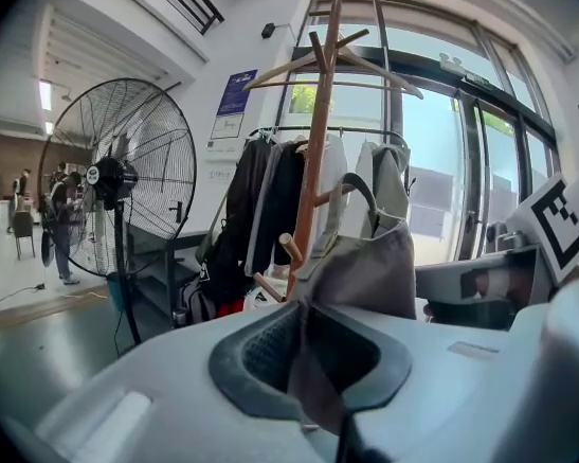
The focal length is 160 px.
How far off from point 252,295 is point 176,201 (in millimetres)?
953

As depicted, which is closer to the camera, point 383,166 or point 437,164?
point 383,166

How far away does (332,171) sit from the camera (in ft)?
2.239

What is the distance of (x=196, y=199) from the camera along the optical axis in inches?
46.76

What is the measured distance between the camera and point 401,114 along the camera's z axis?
90.3cm

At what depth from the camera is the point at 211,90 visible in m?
1.089

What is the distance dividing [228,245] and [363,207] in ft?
2.009

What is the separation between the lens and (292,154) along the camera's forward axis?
699 mm

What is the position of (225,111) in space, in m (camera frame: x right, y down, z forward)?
(-0.519, -0.935, 1.044)

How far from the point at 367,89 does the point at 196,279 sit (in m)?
2.024

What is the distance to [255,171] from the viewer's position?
2.495 ft

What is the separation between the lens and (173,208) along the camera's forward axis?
113.9 cm

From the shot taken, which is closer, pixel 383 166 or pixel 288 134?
pixel 383 166

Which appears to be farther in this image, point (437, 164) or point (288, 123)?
point (288, 123)

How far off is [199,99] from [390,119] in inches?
66.15

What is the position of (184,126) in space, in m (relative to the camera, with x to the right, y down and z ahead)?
(-0.373, -0.359, 0.446)

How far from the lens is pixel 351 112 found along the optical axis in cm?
109.2
